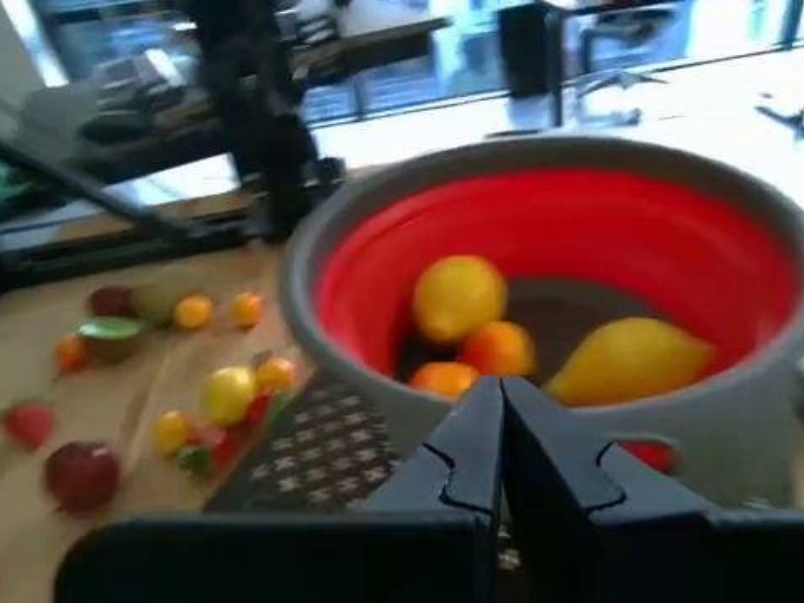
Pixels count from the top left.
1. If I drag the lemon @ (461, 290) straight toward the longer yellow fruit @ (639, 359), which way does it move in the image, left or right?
right
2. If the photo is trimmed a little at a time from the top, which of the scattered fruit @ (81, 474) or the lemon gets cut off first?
the lemon
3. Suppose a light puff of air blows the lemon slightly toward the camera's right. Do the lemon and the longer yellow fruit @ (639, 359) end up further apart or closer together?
closer together
